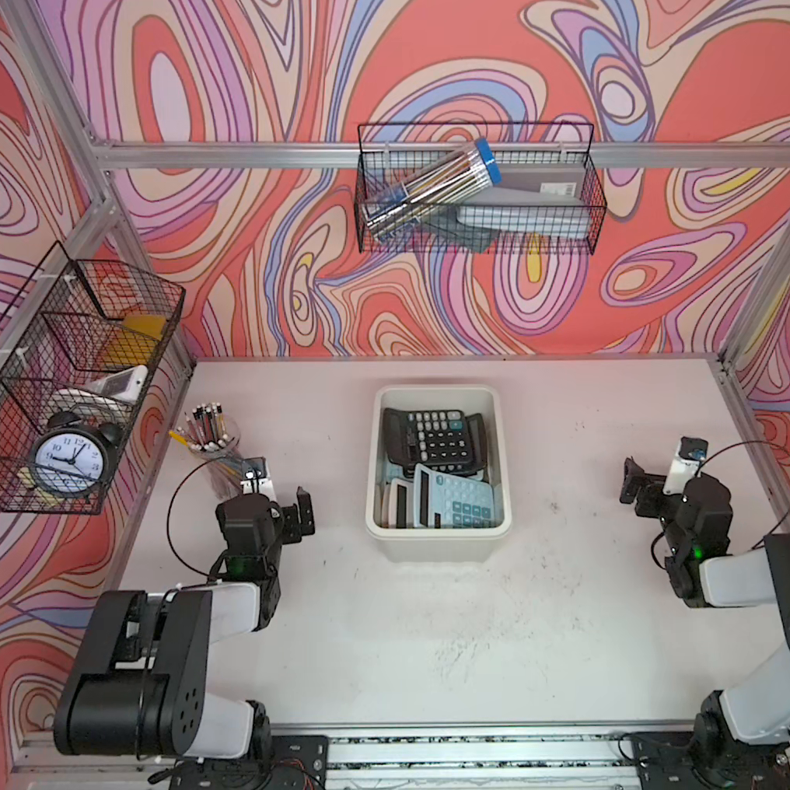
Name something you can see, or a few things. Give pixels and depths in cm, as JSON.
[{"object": "black calculator", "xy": [450, 439], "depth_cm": 97.1}, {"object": "white plastic storage box", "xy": [470, 544], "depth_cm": 81.3}, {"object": "clear pencil cup", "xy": [202, 428], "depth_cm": 93.7}]
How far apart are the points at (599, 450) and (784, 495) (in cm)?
34.1
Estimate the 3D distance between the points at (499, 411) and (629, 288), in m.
0.427
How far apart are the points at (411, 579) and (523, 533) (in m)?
0.210
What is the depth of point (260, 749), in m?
0.662
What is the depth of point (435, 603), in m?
0.899
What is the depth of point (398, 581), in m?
0.918
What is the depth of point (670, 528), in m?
0.815
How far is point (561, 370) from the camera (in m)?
1.214
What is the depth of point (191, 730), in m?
0.463
